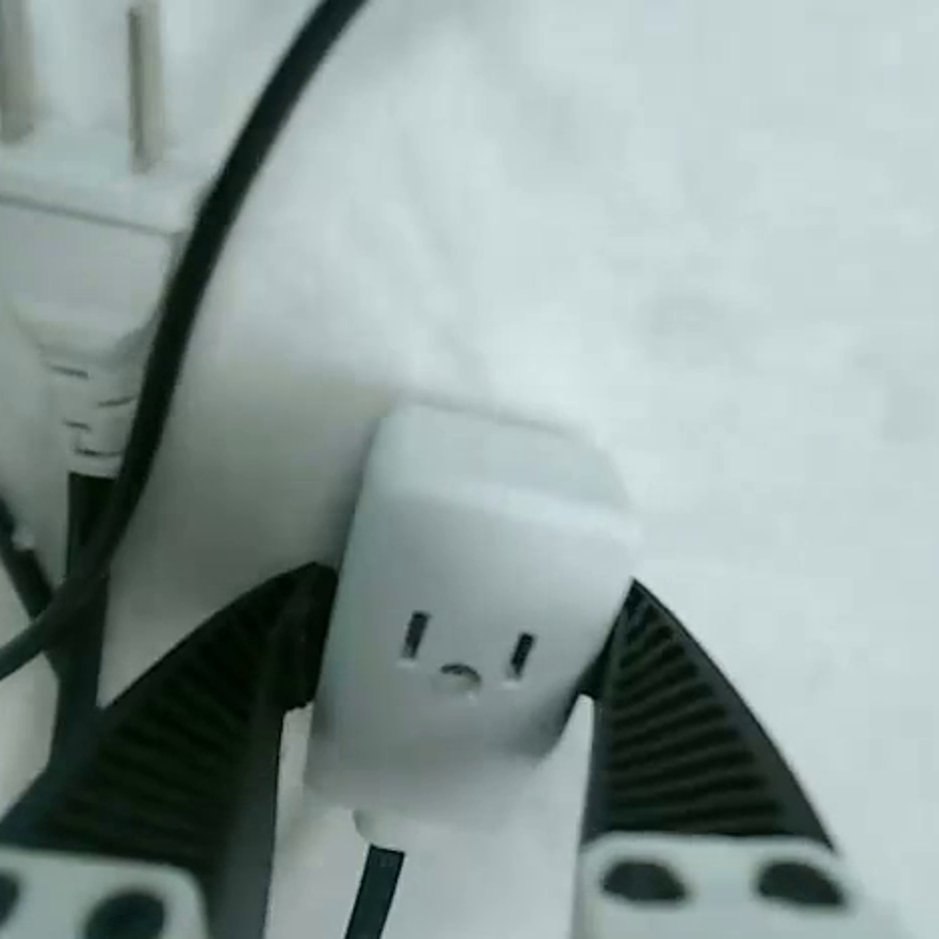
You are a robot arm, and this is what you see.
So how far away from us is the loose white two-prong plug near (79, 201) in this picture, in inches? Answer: 4.3in
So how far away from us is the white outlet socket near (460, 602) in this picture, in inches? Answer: 4.4in
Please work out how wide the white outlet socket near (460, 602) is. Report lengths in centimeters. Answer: 3.3cm
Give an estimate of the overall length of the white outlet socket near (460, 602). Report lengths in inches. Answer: 2.3in
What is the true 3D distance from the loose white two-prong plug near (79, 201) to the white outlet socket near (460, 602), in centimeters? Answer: 6.6cm
